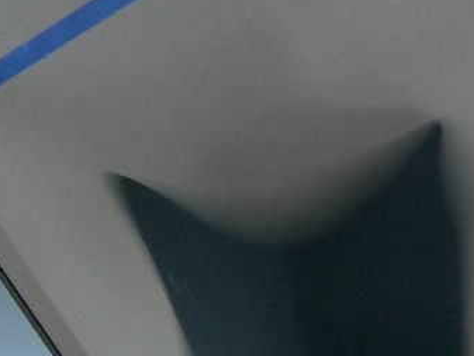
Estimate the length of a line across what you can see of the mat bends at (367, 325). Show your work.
Real span ≈ 13.6 cm
Opposite edges: (192, 355), (464, 310)
Apparent span = √((464 − 192)² + (355 − 310)²) = 276 px
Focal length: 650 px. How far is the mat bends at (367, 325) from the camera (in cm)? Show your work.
Distance from the camera = focal length × real span / apparent span = 650 × 13.6 / 276 = 32.0 cm
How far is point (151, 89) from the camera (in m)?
0.296
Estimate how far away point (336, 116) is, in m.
0.292
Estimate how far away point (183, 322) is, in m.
0.325
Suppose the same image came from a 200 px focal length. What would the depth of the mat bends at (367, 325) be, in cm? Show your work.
Distance from the camera = focal length × real span / apparent span = 200 × 13.6 / 276 = 9.9 cm
